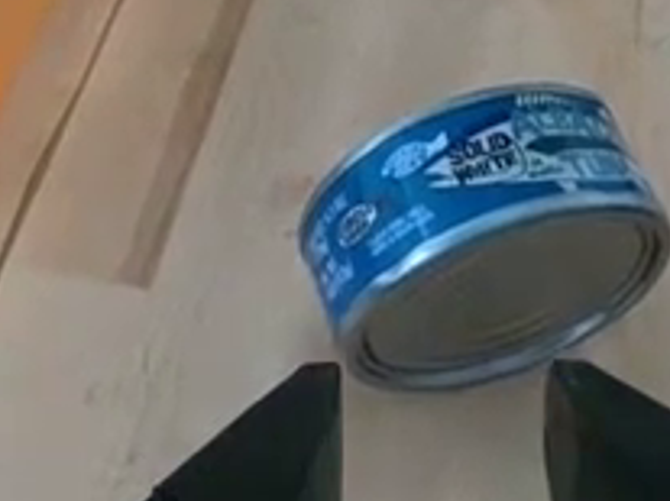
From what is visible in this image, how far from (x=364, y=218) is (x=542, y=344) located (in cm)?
7.4

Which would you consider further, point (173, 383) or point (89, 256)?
point (89, 256)

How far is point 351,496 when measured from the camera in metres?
0.27

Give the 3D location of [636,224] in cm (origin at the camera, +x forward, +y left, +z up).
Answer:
(22.8, -6.6, 0.6)

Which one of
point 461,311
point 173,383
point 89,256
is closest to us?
point 461,311

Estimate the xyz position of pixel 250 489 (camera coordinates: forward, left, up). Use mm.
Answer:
(75, 6, -17)

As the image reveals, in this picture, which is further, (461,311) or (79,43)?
(79,43)

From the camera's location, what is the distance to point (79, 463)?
26.9 cm

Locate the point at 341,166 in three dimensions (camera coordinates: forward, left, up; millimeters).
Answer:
(234, -2, 19)

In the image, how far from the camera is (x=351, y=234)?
23.0 cm

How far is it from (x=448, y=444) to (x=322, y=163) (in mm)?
97

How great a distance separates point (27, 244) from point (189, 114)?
0.07 metres

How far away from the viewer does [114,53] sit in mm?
346

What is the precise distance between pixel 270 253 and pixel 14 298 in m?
0.07

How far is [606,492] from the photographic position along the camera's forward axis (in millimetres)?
89

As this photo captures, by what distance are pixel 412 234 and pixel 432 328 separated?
3.7cm

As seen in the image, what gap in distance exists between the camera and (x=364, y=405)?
0.28 m

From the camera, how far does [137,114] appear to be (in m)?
0.33

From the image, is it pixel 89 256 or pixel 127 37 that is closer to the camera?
pixel 89 256

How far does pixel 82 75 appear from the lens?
0.34m

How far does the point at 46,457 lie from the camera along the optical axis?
27.0 centimetres

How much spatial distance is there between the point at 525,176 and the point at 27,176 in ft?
0.55

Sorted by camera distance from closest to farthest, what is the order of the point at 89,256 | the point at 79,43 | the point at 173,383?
the point at 173,383 → the point at 89,256 → the point at 79,43
